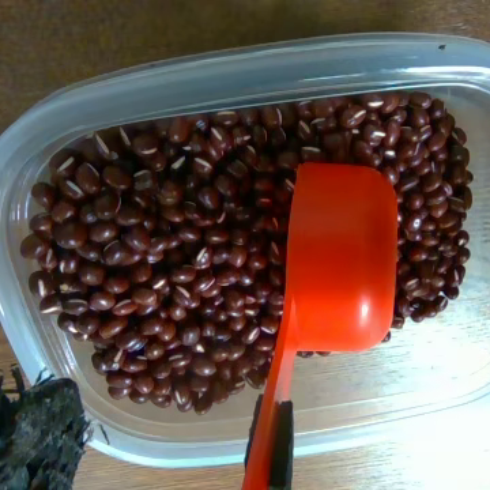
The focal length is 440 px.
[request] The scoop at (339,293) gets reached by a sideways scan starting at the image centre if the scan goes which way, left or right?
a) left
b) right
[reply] b)
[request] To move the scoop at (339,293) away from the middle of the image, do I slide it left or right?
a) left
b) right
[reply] b)
